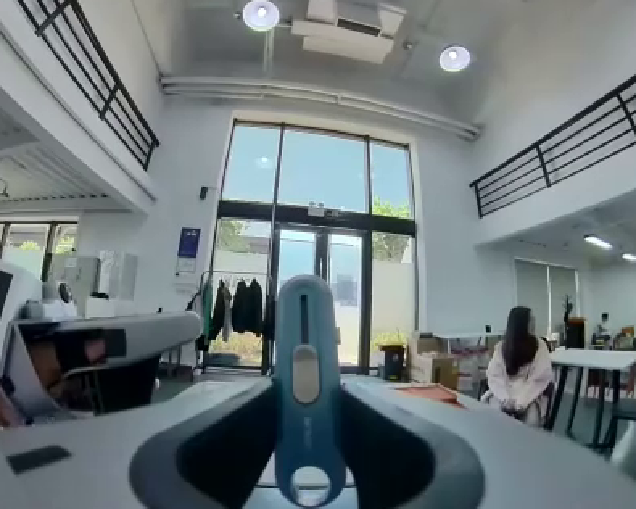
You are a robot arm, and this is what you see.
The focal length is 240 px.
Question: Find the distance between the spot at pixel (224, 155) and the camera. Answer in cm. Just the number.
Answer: 369.2

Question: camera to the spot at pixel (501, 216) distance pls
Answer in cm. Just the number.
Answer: 357.0

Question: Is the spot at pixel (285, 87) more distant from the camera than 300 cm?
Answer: Yes

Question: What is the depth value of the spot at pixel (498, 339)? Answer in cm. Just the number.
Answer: 360.1

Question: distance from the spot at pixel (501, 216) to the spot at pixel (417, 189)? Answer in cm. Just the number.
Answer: 153.6

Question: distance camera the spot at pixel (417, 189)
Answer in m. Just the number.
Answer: 4.218

